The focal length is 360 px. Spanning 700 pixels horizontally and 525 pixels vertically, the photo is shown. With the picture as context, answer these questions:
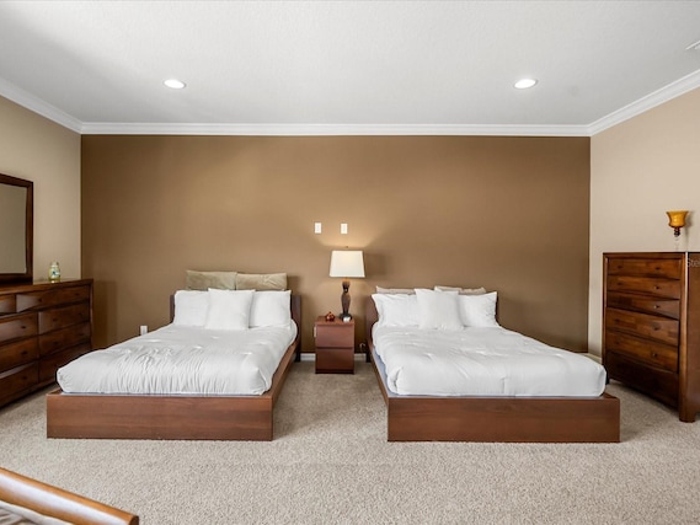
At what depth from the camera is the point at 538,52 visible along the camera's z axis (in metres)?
2.76

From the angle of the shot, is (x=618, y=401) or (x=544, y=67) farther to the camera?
(x=544, y=67)

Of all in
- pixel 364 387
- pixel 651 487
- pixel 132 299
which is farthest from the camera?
pixel 132 299

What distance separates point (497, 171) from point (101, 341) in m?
5.16

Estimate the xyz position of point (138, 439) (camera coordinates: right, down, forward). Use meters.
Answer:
(-1.41, 1.18, 2.37)

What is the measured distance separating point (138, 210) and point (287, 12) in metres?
3.05

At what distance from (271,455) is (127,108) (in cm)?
369

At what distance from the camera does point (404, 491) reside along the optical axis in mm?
1933

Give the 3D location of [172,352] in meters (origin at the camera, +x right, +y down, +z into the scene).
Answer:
(-1.31, 0.66, 2.63)

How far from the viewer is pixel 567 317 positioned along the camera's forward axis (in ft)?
14.6

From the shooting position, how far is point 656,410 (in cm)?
301

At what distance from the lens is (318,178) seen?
4.31 m

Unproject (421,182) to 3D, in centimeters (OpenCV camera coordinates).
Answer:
(85, -95, 437)

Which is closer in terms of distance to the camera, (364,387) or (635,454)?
(635,454)

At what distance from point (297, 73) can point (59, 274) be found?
3.07 metres

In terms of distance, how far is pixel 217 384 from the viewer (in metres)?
2.38

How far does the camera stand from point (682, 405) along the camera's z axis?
281cm

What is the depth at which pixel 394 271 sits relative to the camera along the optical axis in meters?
4.37

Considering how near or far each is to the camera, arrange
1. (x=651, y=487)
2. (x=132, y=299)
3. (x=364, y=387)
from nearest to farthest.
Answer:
(x=651, y=487) < (x=364, y=387) < (x=132, y=299)

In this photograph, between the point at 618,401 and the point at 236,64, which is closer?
the point at 618,401

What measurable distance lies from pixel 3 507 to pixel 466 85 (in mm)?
3762

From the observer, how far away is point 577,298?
14.6ft

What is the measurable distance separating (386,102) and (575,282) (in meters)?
3.07
